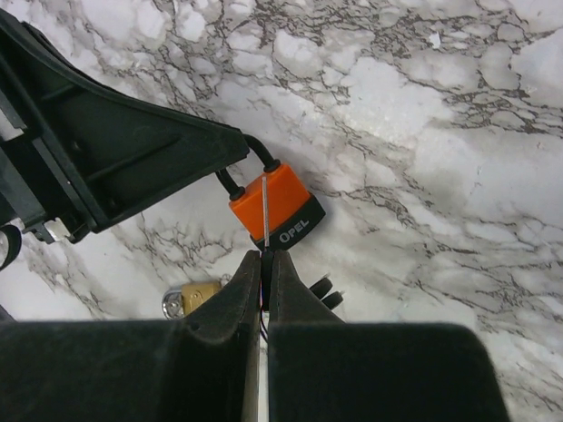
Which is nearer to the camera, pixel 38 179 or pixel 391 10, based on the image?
pixel 38 179

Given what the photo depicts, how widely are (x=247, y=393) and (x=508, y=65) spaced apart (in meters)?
0.20

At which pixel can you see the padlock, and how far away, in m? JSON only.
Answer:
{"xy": [276, 209], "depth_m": 0.206}

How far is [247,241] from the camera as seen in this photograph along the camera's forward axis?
0.26 m

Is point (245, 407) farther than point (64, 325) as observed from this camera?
Yes

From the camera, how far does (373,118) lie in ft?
0.70

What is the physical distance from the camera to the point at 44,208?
0.15 m

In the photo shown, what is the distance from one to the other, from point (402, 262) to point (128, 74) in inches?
10.30

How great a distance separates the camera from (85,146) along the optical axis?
0.548ft

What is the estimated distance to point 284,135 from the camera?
0.24m

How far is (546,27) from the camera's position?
0.17 m

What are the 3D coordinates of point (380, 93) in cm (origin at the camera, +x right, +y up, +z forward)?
(5.8, 7.0, 21.0)

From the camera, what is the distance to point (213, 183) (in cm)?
26.7

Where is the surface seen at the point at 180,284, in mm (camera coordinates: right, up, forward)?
(-82, -60, 290)

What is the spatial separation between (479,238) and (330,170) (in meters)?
0.09

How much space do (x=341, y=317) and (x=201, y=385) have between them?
20.7 centimetres

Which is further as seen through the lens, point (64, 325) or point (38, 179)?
point (38, 179)

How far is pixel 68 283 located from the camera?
0.35 meters
